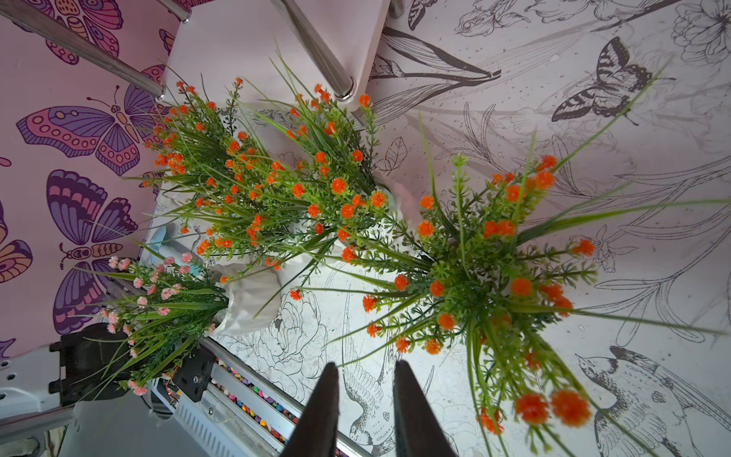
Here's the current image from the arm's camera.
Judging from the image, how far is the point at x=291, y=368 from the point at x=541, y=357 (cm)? ~33.3 centimetres.
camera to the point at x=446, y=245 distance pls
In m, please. ~0.153 metres.
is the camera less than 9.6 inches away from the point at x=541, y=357 Yes.
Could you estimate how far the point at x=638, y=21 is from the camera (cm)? ~25.7 centimetres.
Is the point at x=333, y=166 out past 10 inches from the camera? No.
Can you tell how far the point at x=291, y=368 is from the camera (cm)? ~36.7 centimetres.
